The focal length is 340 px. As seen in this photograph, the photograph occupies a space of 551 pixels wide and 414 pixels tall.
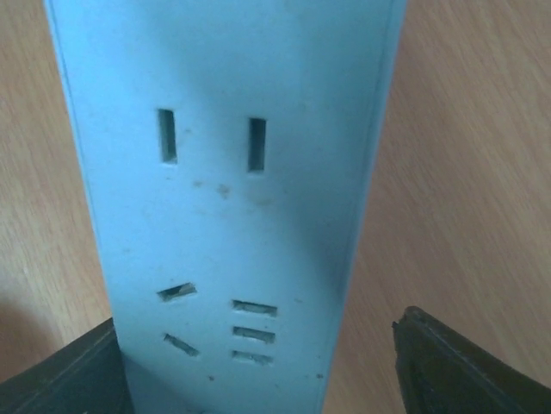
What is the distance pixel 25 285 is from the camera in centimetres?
16.4

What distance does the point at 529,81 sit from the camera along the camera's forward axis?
0.259m

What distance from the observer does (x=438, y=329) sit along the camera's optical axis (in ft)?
0.248

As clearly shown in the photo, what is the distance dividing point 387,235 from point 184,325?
16.5 centimetres

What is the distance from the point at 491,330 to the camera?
208mm

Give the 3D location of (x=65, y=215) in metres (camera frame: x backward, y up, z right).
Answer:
(-0.175, -0.005, -0.108)

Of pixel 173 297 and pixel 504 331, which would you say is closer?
pixel 173 297

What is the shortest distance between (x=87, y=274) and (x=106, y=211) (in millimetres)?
131

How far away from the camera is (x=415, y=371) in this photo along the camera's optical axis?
0.084 m

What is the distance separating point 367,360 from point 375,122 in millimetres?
175

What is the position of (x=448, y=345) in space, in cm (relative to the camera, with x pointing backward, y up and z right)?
(-7.1, -3.0, 3.7)

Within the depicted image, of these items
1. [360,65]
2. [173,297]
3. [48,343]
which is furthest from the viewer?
[48,343]

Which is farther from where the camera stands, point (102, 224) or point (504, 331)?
point (504, 331)

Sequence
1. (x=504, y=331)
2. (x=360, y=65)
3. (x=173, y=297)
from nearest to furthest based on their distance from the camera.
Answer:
(x=360, y=65) < (x=173, y=297) < (x=504, y=331)

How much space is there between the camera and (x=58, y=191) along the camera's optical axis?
0.176 m

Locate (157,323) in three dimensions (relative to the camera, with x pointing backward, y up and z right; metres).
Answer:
(-0.070, -0.025, -0.024)

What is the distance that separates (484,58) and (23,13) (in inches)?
12.21

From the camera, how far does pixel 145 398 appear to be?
0.082m

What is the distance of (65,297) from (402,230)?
7.55 inches

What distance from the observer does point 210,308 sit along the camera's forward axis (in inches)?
2.62

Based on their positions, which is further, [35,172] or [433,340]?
[35,172]

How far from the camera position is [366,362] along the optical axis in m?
0.189

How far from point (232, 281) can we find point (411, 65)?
0.772 feet
